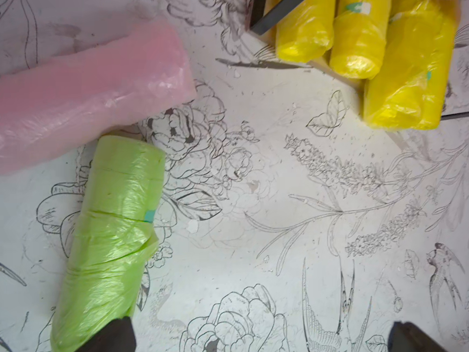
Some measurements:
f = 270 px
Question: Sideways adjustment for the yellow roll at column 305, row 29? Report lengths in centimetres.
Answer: Right by 3.6 cm.

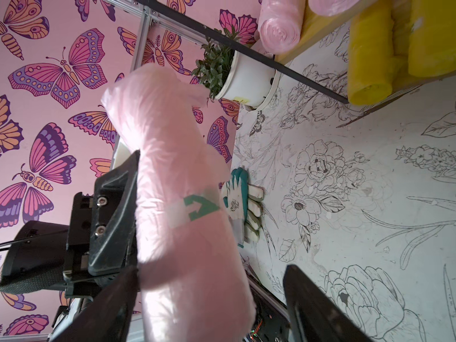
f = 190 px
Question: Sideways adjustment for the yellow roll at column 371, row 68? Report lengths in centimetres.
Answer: Right by 21.5 cm.

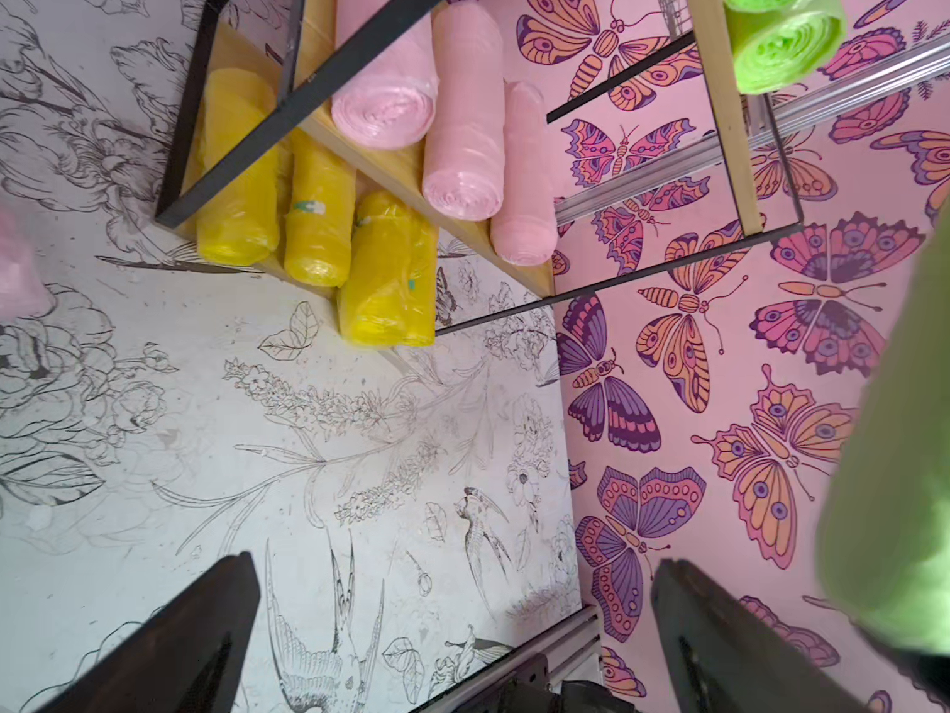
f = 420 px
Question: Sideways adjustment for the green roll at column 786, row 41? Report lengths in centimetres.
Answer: Right by 17.2 cm.

